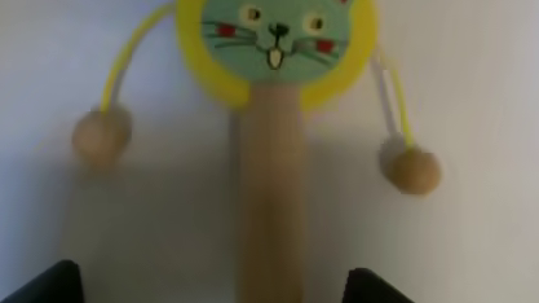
- pre-approach TCP alignment for the rattle at (269, 137) (centimetres; use signs: + is left and down): (-1, -3)
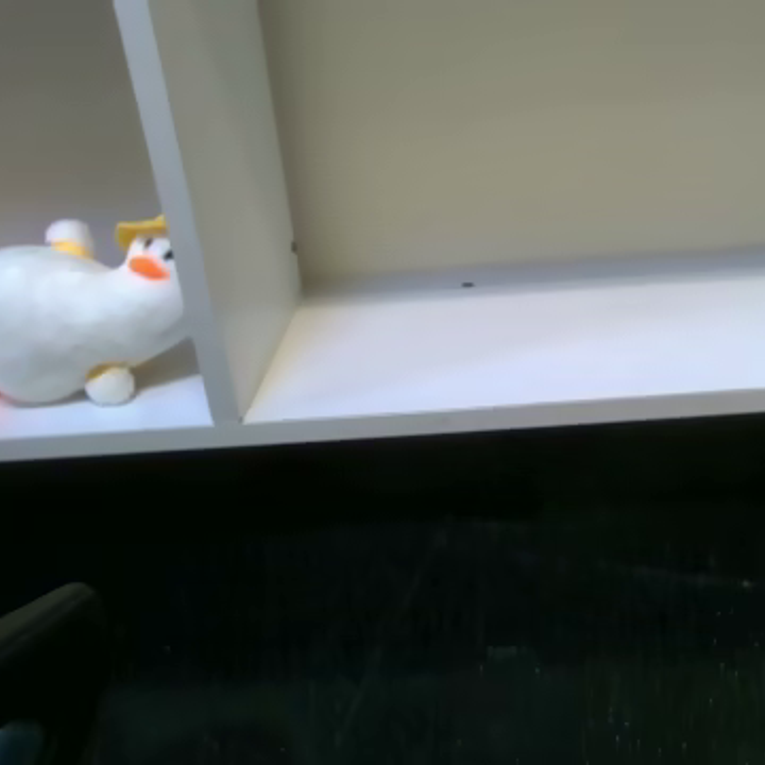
- pre-approach TCP alignment for the divider at (207, 213) (centimetres; count left and down as positive): (+10, +0)
